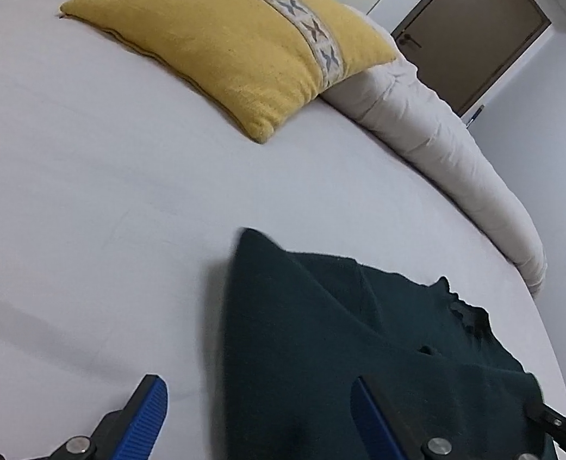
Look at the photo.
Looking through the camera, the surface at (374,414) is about 3.5 inches away.
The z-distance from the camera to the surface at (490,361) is 12.6 inches.
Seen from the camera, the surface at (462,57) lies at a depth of 79.5 inches.
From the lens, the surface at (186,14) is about 13.5 inches away.
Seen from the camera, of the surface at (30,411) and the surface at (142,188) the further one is the surface at (142,188).
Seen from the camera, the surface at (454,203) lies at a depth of 28.3 inches.
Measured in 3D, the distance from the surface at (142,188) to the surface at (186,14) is 11.3 inches.
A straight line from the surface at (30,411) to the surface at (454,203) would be 32.3 inches long.
